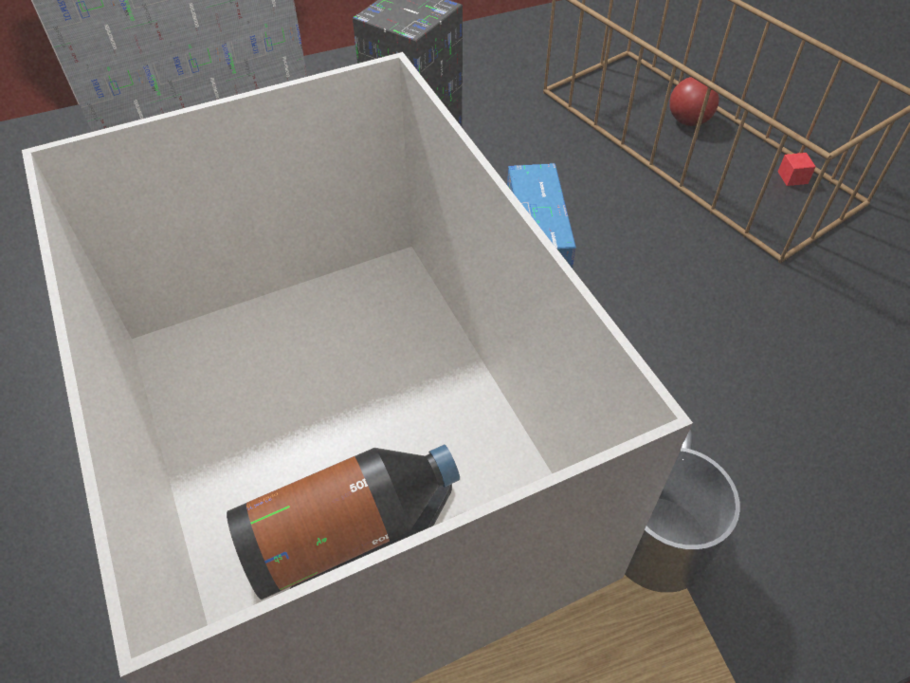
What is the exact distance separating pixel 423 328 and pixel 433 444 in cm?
12.8

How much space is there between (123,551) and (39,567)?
0.846 feet

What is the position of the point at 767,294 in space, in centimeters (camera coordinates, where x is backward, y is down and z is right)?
(-75.9, -4.7, 31.2)

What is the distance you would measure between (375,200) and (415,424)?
22.2cm

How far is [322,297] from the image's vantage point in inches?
29.64

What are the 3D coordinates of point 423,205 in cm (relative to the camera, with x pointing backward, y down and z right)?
(-70.7, -12.7, -3.0)

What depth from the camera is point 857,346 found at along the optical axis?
2.355 feet

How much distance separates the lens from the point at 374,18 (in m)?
0.697

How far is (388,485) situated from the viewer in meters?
0.542

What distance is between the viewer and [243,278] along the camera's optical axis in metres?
0.727

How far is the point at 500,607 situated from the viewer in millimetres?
496

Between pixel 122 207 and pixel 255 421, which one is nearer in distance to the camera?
pixel 122 207

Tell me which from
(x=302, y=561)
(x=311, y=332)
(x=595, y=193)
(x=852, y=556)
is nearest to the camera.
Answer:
(x=302, y=561)

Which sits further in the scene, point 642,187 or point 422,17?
point 642,187

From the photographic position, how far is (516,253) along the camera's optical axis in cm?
53.9

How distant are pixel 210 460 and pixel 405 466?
0.188m

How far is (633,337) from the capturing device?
28.58 inches

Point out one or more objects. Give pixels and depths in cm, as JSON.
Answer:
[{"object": "block", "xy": [796, 169], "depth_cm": 84.2}, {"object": "mug", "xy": [685, 519], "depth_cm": 60.4}]
